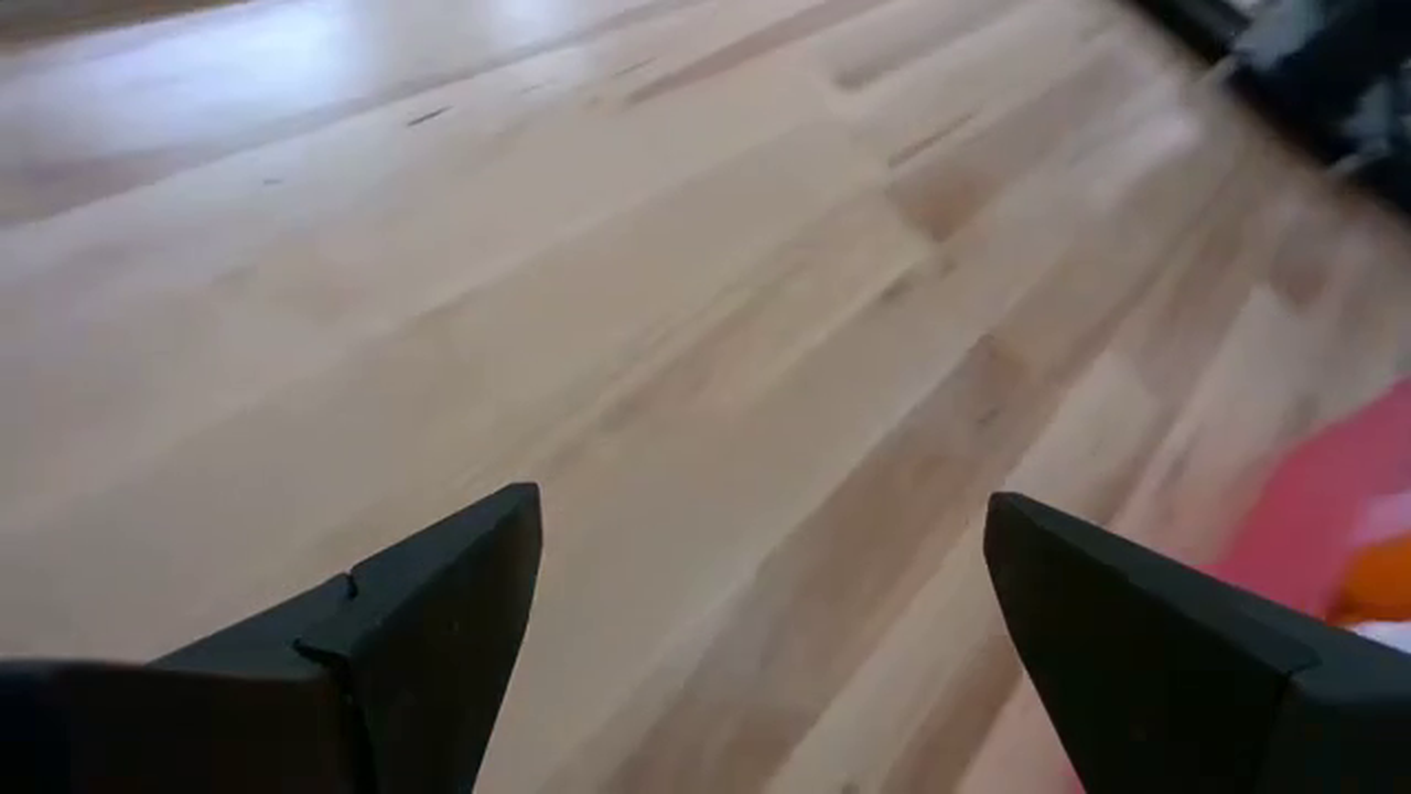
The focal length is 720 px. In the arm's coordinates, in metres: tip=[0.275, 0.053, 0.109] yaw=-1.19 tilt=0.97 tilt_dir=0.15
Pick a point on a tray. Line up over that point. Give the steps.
Tray: at (1345, 508)
Spot straight below the gripper: (616, 688)
Gap right in the picture ≈ 0.233 m
Gap up in the picture ≈ 0.059 m
Picture right, in the arm's axes = (cos(yaw), sin(yaw)) = (cos(-1.19), sin(-1.19)) = (0.372, -0.928)
Picture up, in the arm's axes = (-sin(yaw), cos(yaw)) = (0.928, 0.372)
Move = gap right · picture right + gap up · picture up = 0.233 · (0.372, -0.928) + 0.059 · (0.928, 0.372) = (0.141, -0.194) m
Goal = tip + move = (0.275, 0.053) + (0.141, -0.194) = (0.416, -0.141) m
Length of the move = √(0.141² + (-0.194)²) = 0.240 m
Lined up before the move (within 0.02 m)? 0.240 ≥ 0.02, so no
